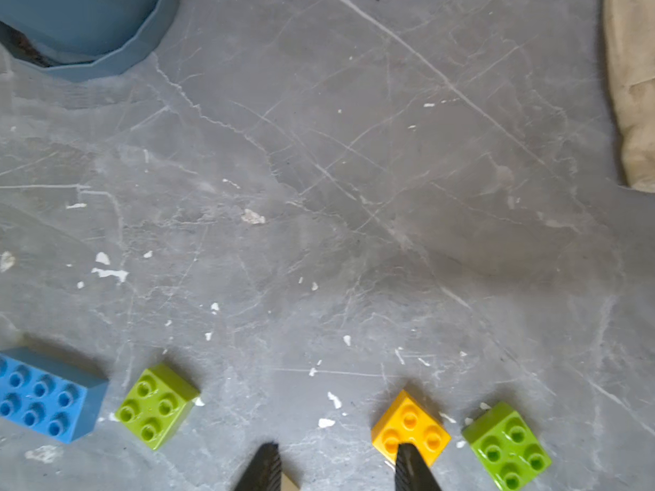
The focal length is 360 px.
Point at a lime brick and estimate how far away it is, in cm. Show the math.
Pixel: (502, 439)
Endpoints: (483, 464), (530, 430)
Span in the image = sqrt((530 - 483)**2 + (464 - 430)**2) = 58 px
Actual span ~ 3.1 cm
Depth = focal length * actual span / span in the image = 360 * 3.1 / 58 = 19.2 cm
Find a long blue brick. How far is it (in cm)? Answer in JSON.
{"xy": [36, 390], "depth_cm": 20.9}
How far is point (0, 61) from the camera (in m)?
0.255
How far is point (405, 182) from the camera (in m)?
0.235
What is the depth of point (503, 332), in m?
0.224
